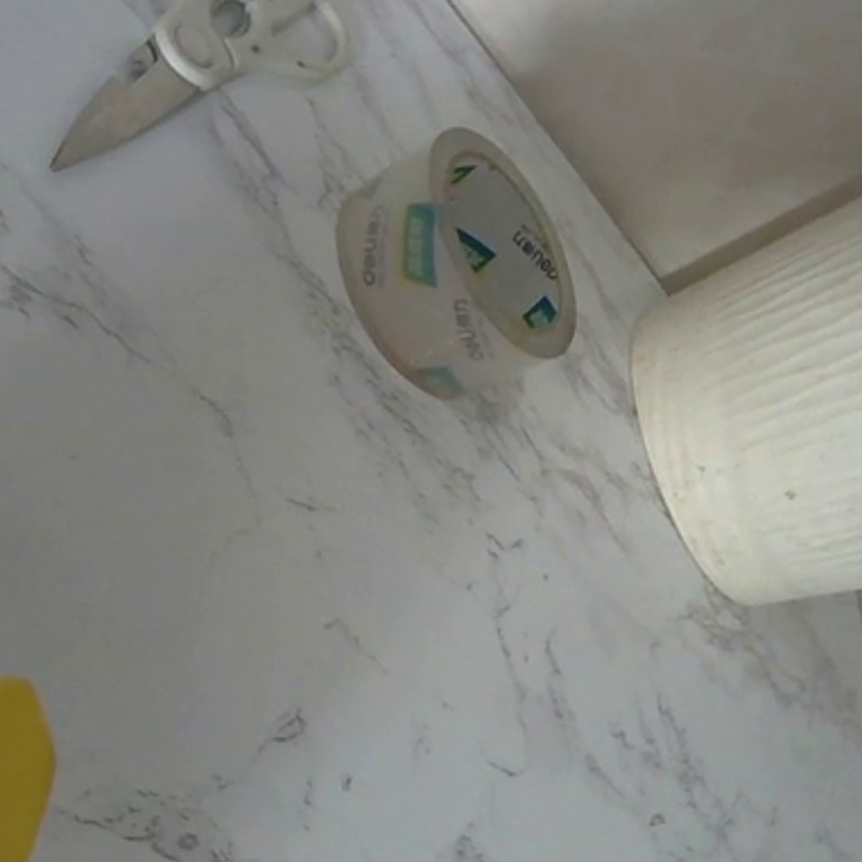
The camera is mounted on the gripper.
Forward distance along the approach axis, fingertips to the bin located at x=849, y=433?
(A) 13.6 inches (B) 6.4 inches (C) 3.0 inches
(A) 13.6 inches
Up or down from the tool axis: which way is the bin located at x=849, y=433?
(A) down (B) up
(A) down
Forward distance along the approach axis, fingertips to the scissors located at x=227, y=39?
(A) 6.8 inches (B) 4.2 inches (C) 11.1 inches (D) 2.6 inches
(C) 11.1 inches
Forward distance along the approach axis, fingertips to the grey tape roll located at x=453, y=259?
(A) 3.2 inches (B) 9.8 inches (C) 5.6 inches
(B) 9.8 inches
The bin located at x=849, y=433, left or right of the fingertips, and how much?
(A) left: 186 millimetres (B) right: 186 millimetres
(B) right: 186 millimetres
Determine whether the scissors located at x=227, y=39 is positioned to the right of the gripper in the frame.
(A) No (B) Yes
(A) No
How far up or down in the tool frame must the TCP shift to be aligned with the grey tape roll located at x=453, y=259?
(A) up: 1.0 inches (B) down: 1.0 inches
(B) down: 1.0 inches
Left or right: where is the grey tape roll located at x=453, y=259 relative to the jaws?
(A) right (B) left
(B) left
